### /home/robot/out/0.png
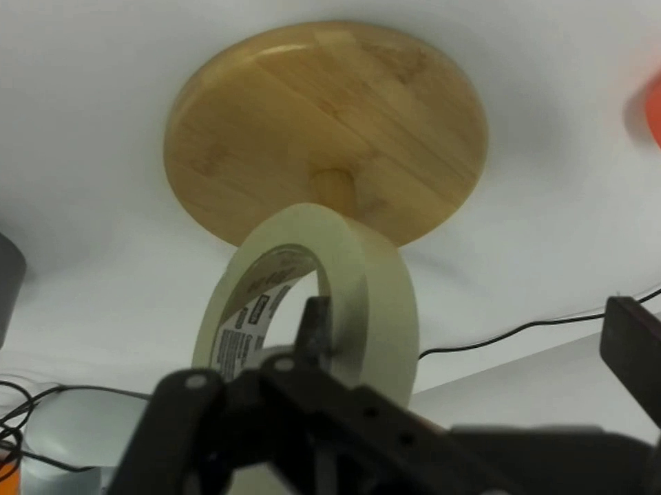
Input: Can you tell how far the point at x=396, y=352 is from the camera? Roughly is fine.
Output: about 17 cm
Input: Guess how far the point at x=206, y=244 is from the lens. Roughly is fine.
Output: about 33 cm
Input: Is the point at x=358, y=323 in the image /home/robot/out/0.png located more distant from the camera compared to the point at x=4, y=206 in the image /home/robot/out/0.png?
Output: nope
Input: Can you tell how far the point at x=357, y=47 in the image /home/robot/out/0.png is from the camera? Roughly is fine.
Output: about 20 cm
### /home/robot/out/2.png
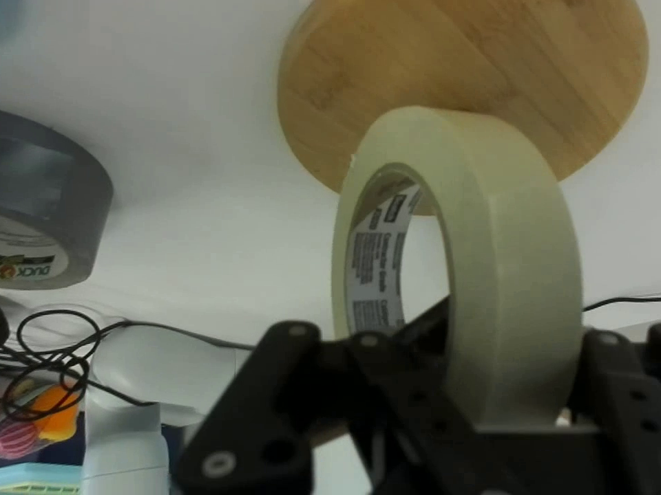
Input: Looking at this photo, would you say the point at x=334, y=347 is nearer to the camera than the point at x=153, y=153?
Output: yep
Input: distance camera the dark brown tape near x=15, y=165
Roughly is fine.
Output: about 24 cm
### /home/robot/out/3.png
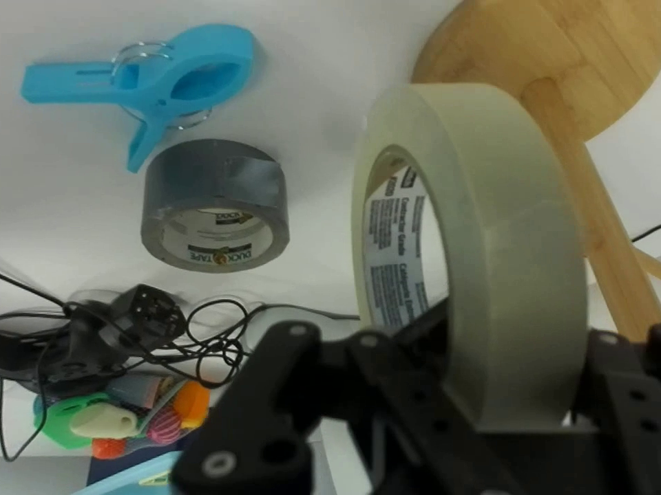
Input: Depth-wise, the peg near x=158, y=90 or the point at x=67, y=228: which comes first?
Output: the peg near x=158, y=90
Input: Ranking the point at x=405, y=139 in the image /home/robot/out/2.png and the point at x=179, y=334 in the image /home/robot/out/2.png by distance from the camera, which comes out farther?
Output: the point at x=179, y=334 in the image /home/robot/out/2.png
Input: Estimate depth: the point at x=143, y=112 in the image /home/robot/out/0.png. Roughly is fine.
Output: about 24 cm
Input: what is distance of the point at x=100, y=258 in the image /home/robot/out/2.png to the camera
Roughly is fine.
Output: about 39 cm
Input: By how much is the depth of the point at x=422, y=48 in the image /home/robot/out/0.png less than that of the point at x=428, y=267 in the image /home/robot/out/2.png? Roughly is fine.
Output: 20 cm
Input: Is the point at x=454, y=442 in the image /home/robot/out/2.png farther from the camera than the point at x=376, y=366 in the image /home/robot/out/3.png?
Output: nope
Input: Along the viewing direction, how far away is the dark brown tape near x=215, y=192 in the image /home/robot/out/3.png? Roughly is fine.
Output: about 33 cm
